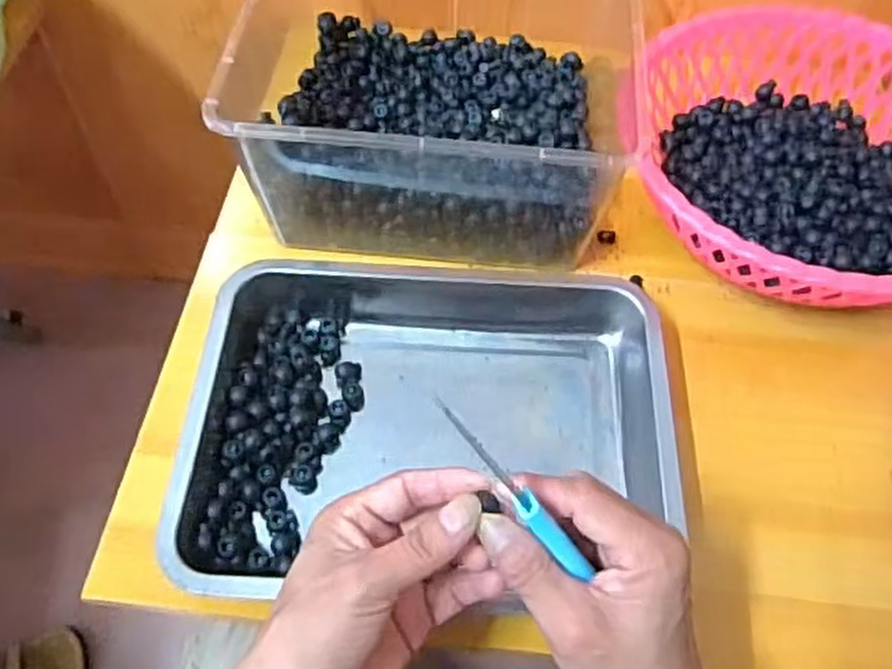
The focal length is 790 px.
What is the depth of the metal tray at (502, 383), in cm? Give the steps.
Opposite edges: (179, 441), (669, 379)
Physical size ~ 34.1 cm
Size in pixels = sqrt((669 - 179)**2 + (441 - 379)**2) = 494 px
Distance from the camera = focal length * physical size / size in pixels = 790 * 34.1 / 494 = 54.5 cm
